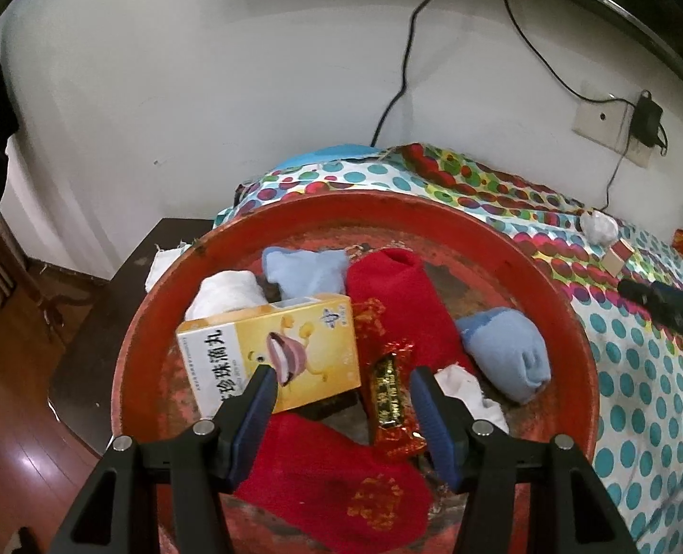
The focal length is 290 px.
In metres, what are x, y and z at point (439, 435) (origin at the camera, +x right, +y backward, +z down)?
(0.030, -0.075, 0.048)

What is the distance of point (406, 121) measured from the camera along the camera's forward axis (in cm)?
35.7

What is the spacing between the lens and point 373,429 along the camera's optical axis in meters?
0.138

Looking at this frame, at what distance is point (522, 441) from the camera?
0.064 metres

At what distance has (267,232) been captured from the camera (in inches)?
10.19

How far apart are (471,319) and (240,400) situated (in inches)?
6.14

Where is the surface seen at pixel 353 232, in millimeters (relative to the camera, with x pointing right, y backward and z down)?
(11, -280, -43)

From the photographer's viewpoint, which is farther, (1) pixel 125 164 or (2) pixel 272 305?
(1) pixel 125 164

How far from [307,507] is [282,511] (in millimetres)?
13

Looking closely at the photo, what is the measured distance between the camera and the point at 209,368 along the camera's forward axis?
0.116 meters

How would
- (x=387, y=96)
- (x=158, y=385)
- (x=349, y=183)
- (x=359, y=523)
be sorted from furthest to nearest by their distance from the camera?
(x=387, y=96) > (x=349, y=183) > (x=158, y=385) > (x=359, y=523)

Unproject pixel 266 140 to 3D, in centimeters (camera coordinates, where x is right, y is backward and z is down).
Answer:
(-12.1, -42.3, -22.1)

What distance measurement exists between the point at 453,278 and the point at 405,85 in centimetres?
26.8

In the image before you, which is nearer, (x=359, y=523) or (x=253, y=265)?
(x=359, y=523)

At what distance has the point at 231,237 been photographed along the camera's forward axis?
0.240m

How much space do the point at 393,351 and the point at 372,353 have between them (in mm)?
14

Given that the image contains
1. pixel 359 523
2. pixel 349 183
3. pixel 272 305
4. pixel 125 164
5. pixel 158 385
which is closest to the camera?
pixel 359 523

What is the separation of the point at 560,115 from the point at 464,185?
19.0 centimetres

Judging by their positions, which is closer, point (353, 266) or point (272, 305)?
point (272, 305)

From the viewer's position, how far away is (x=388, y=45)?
28.3 cm

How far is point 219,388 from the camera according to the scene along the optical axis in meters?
0.117

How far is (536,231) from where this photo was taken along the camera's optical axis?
281 mm

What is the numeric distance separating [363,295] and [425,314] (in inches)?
1.54
